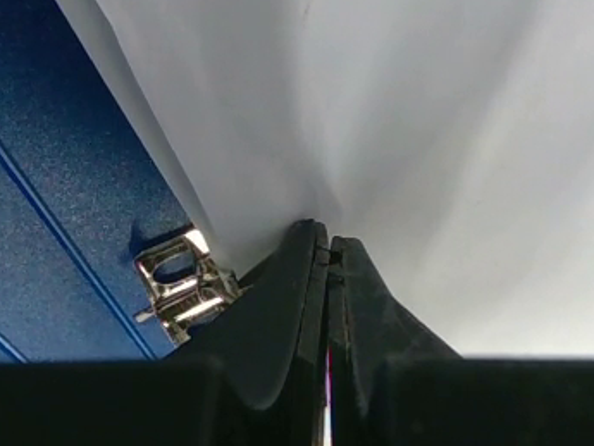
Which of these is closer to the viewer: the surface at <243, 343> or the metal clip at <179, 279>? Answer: The surface at <243, 343>
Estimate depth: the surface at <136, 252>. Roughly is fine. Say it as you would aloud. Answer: One hundred thirty-six millimetres
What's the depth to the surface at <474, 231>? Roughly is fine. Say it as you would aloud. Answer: One hundred ninety-four millimetres
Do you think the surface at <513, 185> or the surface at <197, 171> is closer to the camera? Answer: The surface at <197, 171>
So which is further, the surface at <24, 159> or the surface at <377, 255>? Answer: The surface at <377, 255>
